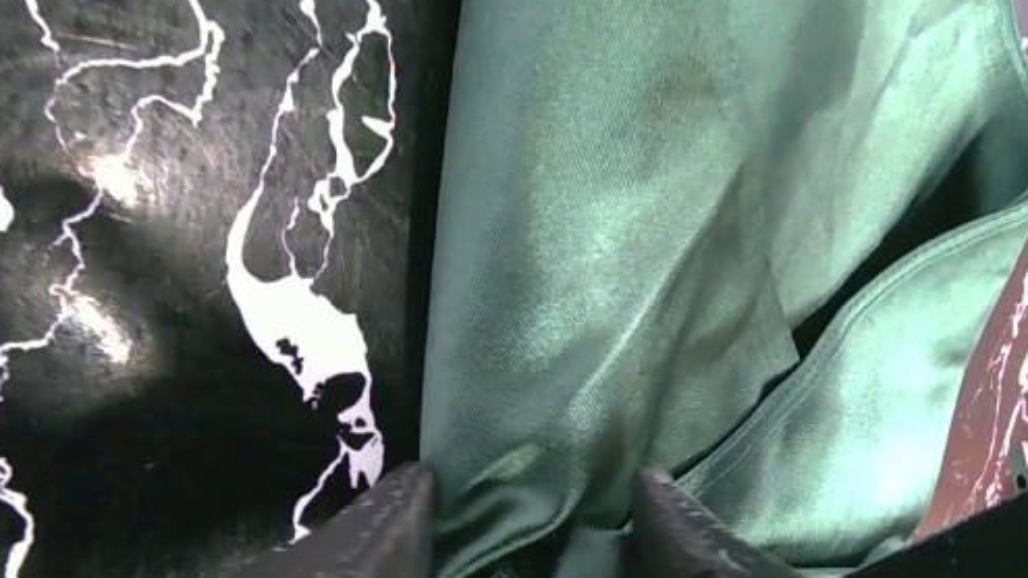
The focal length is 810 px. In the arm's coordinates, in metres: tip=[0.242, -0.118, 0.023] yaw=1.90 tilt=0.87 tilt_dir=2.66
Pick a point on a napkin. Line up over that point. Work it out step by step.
Napkin: at (661, 248)
Spot straight below the gripper: (515, 478)
Gap right in the picture ~ 0.037 m
Gap up in the picture ~ 0.039 m
Picture right, in the arm's axes = (cos(yaw), sin(yaw)) = (cos(1.90), sin(1.90)) = (-0.323, 0.946)
Picture up, in the arm's axes = (-sin(yaw), cos(yaw)) = (-0.946, -0.323)
Move = gap right * picture right + gap up * picture up = 0.037 * (-0.323, 0.946) + 0.039 * (-0.946, -0.323) = (-0.049, 0.022) m
New position = tip + move = (0.242, -0.118) + (-0.049, 0.022) = (0.193, -0.096) m
Length of the move = sqrt((-0.049)**2 + 0.022**2) = 0.054 m
Already lined up (within 0.02 m)? 0.054 >= 0.02, so no
